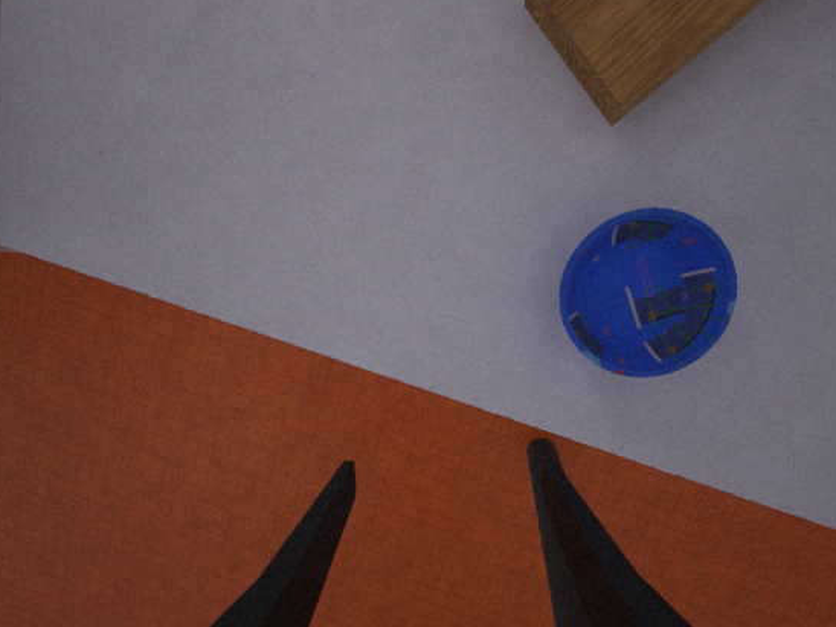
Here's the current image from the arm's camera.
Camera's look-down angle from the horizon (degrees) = 77
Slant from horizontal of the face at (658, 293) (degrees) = 0
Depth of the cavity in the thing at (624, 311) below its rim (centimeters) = 3.8
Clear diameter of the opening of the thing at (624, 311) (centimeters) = 11.3
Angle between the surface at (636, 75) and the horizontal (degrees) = 0
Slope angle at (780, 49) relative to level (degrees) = 0
